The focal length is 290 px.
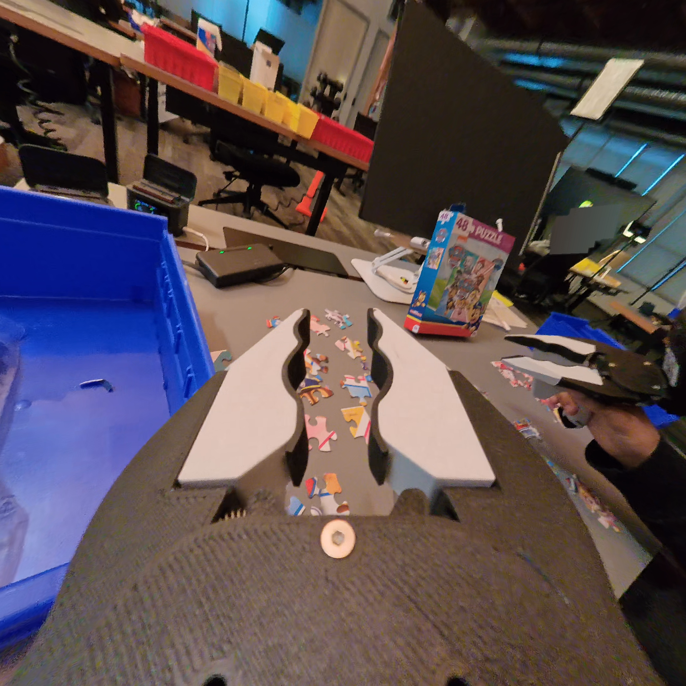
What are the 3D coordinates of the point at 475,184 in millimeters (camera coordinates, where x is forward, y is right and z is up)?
(543, 250, 300)

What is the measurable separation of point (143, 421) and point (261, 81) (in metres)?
2.075

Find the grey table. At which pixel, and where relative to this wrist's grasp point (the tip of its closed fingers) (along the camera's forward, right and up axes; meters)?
(240, 312), offset (0.245, -0.141, 0.027)

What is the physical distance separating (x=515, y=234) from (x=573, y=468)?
19.00 inches

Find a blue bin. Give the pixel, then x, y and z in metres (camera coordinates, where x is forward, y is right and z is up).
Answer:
(92, 260), at (0.285, -0.248, 0.081)

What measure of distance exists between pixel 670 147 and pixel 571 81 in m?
2.056

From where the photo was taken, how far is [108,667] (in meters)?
0.038

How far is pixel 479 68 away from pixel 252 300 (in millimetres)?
518

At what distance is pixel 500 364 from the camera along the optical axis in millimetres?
620

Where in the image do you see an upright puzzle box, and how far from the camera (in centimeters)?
(459,275), 52.9 centimeters

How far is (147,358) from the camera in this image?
0.287 m

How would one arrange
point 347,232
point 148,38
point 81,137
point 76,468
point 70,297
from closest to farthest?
point 76,468 → point 70,297 → point 148,38 → point 81,137 → point 347,232

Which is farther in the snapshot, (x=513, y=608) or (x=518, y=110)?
(x=518, y=110)

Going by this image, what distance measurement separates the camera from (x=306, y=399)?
33.5cm

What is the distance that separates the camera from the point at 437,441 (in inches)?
2.84

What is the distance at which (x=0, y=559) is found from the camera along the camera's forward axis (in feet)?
0.527

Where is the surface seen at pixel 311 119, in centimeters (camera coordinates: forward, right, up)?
(140.7, -15.5, 109.4)

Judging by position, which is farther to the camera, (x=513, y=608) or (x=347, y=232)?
(x=347, y=232)

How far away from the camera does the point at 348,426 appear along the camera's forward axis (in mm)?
331

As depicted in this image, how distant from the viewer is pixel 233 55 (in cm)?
191.1
